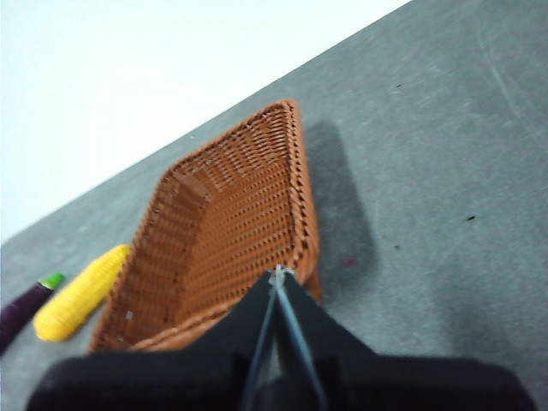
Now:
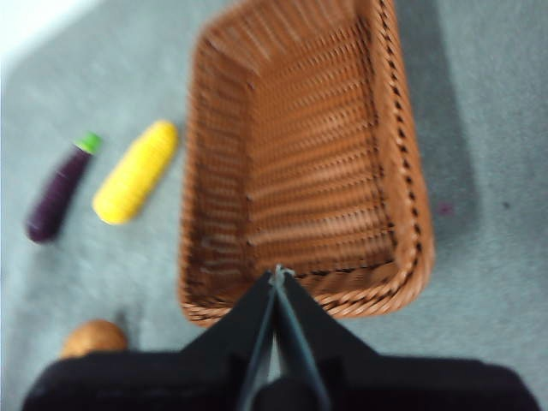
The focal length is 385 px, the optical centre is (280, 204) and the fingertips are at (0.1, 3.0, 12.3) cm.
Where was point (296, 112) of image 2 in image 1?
[236, 218]
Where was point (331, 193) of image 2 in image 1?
[256, 266]
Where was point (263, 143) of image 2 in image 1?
[205, 244]
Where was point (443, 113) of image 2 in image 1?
[346, 200]
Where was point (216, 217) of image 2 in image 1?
[147, 299]
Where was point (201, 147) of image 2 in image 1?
[147, 241]
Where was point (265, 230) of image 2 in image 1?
[193, 312]
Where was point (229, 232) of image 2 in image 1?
[157, 314]
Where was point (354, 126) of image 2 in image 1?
[279, 216]
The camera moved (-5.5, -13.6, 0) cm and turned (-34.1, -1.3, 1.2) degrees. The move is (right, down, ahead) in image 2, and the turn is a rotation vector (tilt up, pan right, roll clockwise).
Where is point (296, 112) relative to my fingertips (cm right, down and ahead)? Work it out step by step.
Same point in image 1: (236, 218)
Lens distortion: small
With the camera's turn undone = (236, 218) rotated by (34.1, 1.3, -1.2) degrees = (236, -35)
Shift in y = -35 − 112 = -147 px
Pixels from centre = -35 − 204 = -239 px
Depth = (focal length × move down − pixels from centre × move ahead) ÷ shift = (385 × (-13.6) − (-239) × 0) ÷ (-147) = (-5236 − 0) ÷ (-147) = -5236 ÷ (-147) = 35.6 cm
Right of the camera = (x − centre x) × depth ÷ focal length = (296 − 280) × 35.6 ÷ 385 = 1.5 cm
Down from the camera = (y − centre y) × depth ÷ focal length = (112 − 204) × 35.6 ÷ 385 = -8.5 cm
From the fingertips = (right, down, depth) − fingertips = (1.5, -8.5, 35.6) − (0.1, 3.0, 12.3) = (1.4, -11.5, 23.3) cm
Would the fingertips close on that exact spot? no
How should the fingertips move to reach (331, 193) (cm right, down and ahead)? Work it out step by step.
Same point in image 1: (256, 266)
Lens distortion: small
With the camera's turn undone = (256, 266) rotated by (34.1, 1.3, -1.2) degrees = (262, 25)
Shift in y = 25 − 193 = -168 px
Pixels from centre = 25 − 204 = -179 px
Depth = (focal length × move down − pixels from centre × move ahead) ÷ shift = (385 × (-13.6) − (-179) × 0) ÷ (-168) = (-5236 − 0) ÷ (-168) = -5236 ÷ (-168) = 31.2 cm
Right of the camera = (x − centre x) × depth ÷ focal length = (331 − 280) × 31.2 ÷ 385 = 4.1 cm
Down from the camera = (y − centre y) × depth ÷ focal length = (193 − 204) × 31.2 ÷ 385 = -0.9 cm
From the fingertips = (right, down, depth) − fingertips = (4.1, -0.9, 31.2) − (0.1, 3.0, 12.3) = (4.0, -3.9, 18.9) cm
Would the fingertips close on that exact spot? no
